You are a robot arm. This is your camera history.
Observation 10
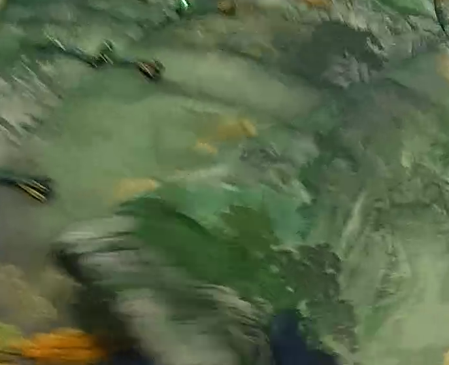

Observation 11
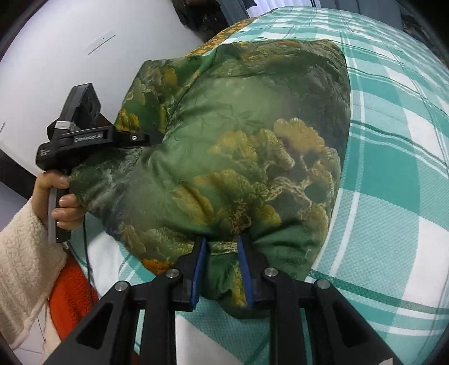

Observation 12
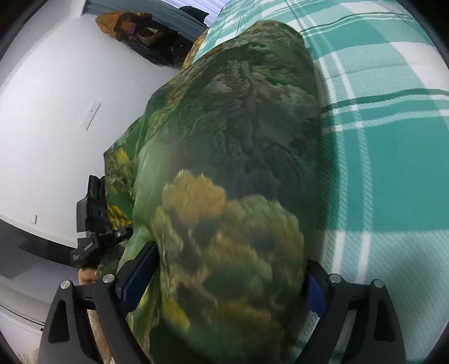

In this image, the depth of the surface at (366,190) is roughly 64 mm.
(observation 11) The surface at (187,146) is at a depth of 114 mm.
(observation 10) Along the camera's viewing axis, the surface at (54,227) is 146 mm out.
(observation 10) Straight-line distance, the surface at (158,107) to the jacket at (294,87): 79 mm.
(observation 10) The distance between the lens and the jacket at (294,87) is 225 mm.
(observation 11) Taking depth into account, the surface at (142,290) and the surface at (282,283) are 62 mm apart.
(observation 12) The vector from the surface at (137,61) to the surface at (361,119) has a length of 2485 mm.
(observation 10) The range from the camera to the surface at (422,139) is 179 mm.
